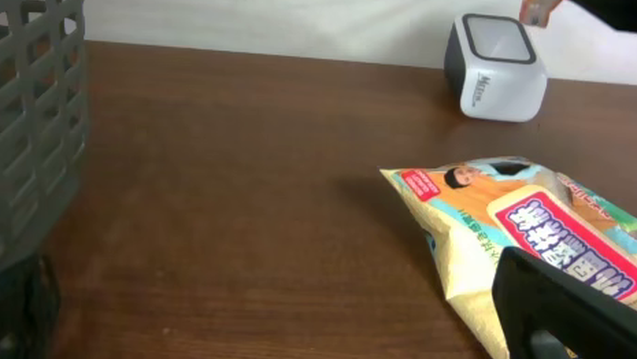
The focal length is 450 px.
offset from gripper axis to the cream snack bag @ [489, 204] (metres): 0.147 right, then 0.119 down
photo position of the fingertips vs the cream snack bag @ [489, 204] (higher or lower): lower
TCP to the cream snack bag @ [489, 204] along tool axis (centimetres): 18.0
